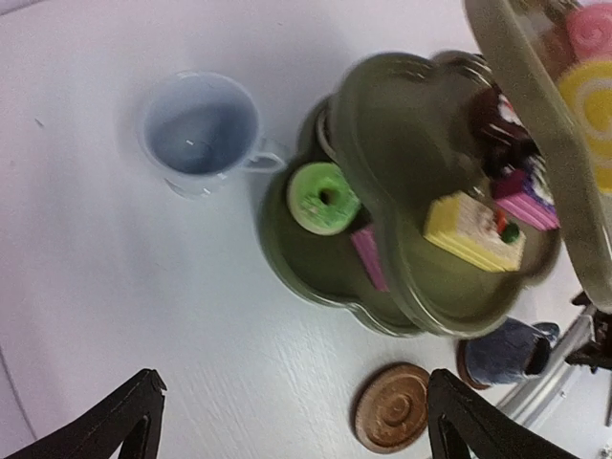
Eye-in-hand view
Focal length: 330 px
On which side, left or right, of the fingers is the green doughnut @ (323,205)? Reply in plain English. Relative to my fingers, the green doughnut @ (323,205) is on my right.
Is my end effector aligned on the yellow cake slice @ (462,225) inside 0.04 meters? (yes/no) no
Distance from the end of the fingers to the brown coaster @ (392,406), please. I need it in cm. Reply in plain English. The gap from the gripper tips to the brown coaster @ (392,406) is around 28.1 centimeters.
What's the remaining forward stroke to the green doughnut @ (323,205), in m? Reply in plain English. Depth-wise, along the approach, the green doughnut @ (323,205) lies in front of the fingers by 0.207 meters.
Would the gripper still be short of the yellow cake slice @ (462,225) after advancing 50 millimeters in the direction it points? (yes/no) yes
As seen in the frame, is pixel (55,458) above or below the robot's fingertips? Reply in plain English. In the frame, pixel (55,458) is below the robot's fingertips.
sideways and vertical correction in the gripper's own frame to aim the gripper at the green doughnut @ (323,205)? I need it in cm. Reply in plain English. To center the green doughnut @ (323,205) on the tool axis, the gripper moves 2.4 centimeters right and 2.1 centimeters down.
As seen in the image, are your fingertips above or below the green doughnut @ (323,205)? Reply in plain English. In the image, the fingertips are below the green doughnut @ (323,205).
